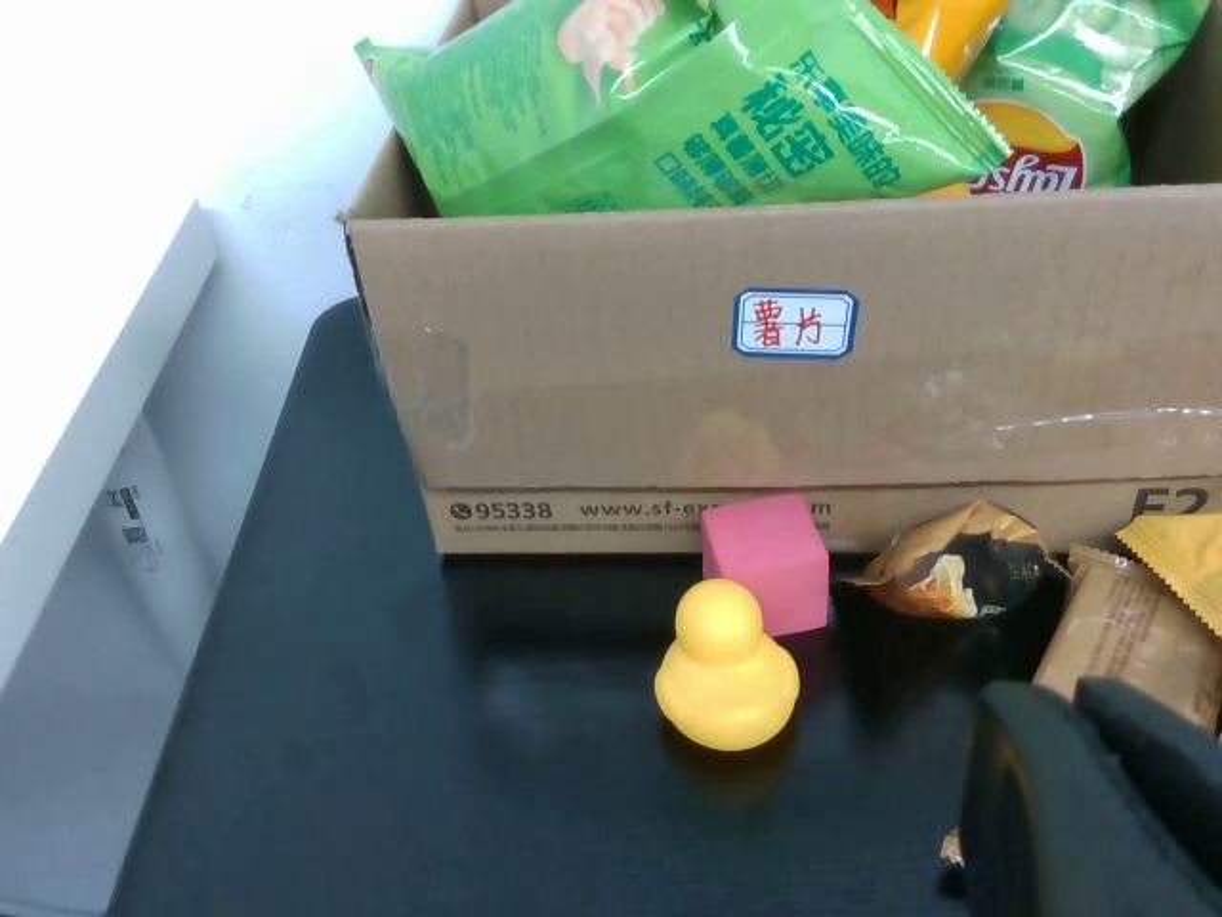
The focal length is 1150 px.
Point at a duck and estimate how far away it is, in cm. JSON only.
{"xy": [724, 669], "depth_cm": 36.8}
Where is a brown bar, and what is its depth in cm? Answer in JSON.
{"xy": [1127, 640], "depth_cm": 36.0}
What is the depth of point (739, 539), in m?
0.397
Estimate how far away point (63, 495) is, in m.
0.446
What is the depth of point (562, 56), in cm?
35.5
